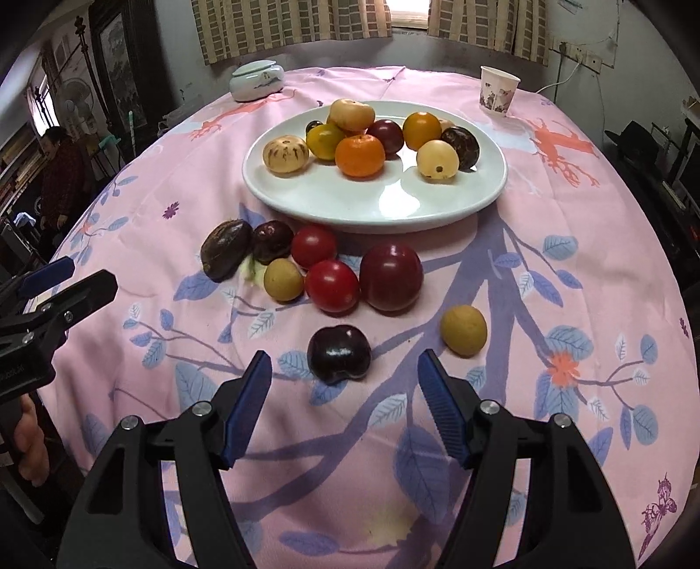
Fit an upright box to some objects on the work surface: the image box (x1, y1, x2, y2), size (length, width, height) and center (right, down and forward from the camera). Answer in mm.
dark cherry: [307, 325, 371, 385], [32, 25, 21], [-5, 38, 137] mm
dark cherry: [359, 243, 424, 313], [35, 31, 30], [24, 0, 155] mm
red cherry tomato: [305, 260, 360, 313], [28, 27, 24], [-10, 5, 158] mm

